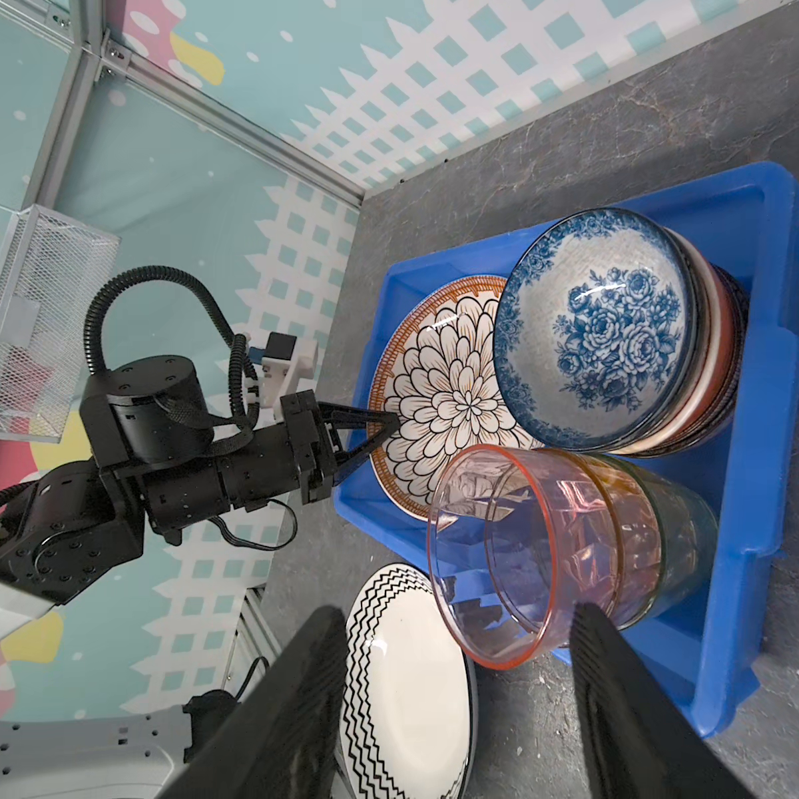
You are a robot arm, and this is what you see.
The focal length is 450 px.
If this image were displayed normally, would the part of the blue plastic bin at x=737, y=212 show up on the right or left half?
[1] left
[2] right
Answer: 2
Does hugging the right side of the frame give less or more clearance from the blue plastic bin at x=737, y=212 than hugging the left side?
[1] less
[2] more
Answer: 1
